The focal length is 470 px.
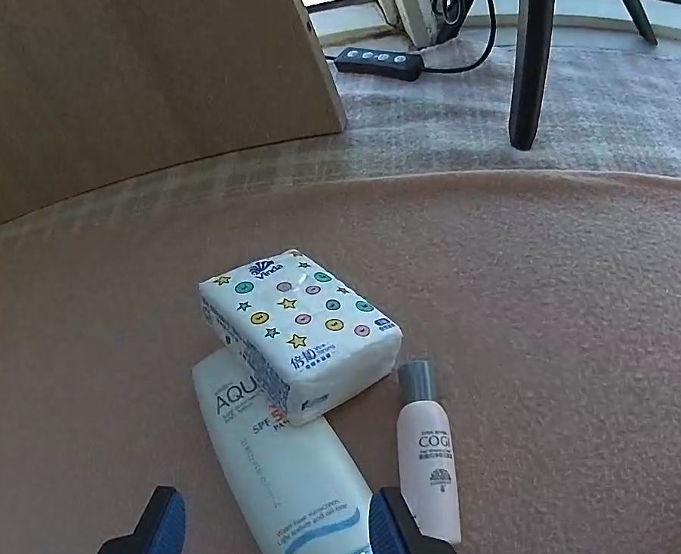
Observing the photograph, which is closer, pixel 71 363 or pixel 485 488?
pixel 485 488

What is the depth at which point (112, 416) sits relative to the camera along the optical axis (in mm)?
219

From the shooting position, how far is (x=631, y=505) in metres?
0.132

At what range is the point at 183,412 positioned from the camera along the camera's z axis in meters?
0.207

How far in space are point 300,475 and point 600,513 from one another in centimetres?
11.3

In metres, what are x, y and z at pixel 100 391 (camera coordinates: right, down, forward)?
(-0.134, 0.061, 0.231)

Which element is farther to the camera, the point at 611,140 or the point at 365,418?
the point at 611,140

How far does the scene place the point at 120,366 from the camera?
23.6cm

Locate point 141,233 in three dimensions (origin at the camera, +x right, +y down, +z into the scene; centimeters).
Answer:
(-13.2, -3.3, 29.5)

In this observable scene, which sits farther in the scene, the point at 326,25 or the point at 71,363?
the point at 326,25

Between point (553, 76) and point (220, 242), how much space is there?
0.794 feet

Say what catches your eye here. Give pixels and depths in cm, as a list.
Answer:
- small pink bottle (427,458): 14.9 cm
- tissue pack (299,329): 16.9 cm
- fuzzy pink cloth (45,382): 25.0 cm
- sunscreen tube (288,496): 14.6 cm

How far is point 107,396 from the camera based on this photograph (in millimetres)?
228

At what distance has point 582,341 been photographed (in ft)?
0.565

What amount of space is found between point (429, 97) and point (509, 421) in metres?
0.204

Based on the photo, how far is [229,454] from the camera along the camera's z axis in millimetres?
164

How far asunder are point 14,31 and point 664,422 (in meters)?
0.429

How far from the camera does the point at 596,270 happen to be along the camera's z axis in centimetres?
18.7
